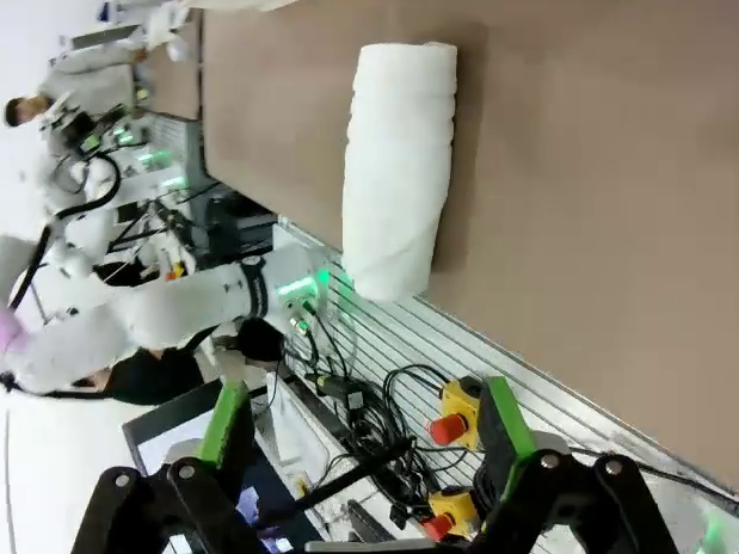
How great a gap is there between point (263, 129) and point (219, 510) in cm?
63.6

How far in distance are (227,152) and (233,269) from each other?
234 millimetres

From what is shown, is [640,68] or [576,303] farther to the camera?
[576,303]

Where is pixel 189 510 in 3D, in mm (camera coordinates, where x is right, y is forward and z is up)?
(-39, 77, -50)

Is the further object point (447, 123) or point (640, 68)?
point (447, 123)

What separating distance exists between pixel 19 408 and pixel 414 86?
13.908 ft

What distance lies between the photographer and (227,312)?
818 mm

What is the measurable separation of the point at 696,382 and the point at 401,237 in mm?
247

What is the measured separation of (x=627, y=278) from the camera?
0.836ft

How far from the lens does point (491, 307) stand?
0.36 meters

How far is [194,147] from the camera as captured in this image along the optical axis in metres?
1.74

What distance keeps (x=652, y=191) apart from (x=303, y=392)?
1074 mm

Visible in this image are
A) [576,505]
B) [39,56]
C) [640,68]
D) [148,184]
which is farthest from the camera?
[39,56]

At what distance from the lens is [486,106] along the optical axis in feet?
1.02

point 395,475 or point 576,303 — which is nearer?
point 576,303

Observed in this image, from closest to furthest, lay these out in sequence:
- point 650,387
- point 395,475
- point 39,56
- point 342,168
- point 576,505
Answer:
point 576,505
point 650,387
point 342,168
point 395,475
point 39,56

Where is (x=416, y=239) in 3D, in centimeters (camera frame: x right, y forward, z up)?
(3.7, 34.2, 3.0)

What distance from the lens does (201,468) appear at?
0.298 ft

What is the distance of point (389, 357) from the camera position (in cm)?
76.2

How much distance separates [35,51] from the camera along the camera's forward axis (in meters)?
3.08

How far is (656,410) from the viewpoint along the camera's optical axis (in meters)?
0.25

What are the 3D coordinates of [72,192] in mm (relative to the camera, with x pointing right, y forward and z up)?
(-701, 832, 201)
